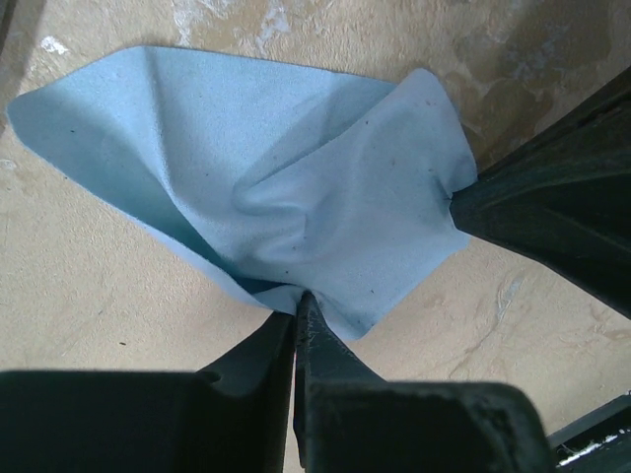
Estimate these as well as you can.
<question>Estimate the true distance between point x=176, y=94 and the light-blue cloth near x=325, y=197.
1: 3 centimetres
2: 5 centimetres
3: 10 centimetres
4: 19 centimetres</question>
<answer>2</answer>
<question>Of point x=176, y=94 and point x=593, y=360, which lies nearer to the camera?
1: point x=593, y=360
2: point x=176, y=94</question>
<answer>2</answer>
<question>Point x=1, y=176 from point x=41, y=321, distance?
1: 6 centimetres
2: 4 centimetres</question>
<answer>1</answer>
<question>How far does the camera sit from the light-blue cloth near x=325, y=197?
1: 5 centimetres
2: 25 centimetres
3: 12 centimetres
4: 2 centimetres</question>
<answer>3</answer>
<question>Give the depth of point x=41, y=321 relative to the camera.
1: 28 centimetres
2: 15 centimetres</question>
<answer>2</answer>
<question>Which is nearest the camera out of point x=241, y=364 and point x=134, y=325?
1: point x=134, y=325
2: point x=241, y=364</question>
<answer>2</answer>
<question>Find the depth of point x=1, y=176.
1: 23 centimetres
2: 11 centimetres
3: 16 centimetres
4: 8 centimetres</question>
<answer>2</answer>
